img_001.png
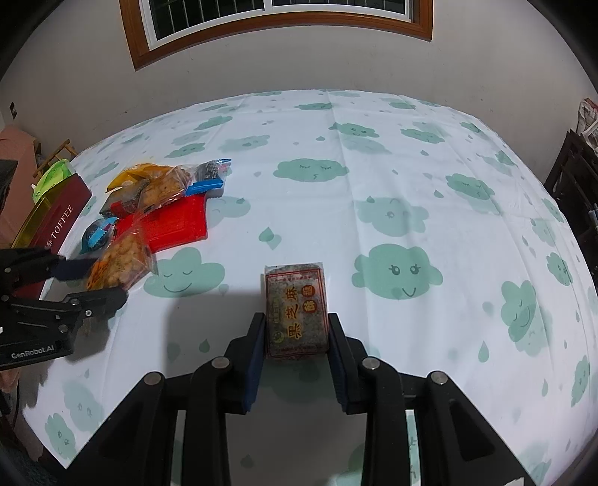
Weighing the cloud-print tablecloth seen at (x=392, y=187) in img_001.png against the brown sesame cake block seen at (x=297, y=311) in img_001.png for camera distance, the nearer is the brown sesame cake block.
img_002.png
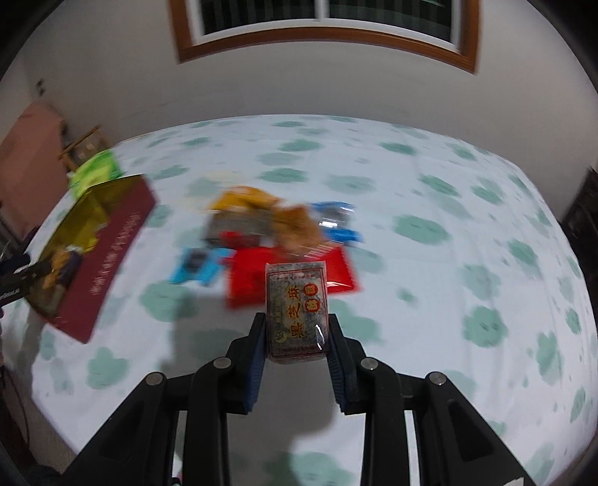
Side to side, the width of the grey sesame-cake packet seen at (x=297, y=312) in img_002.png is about 0.030 m.
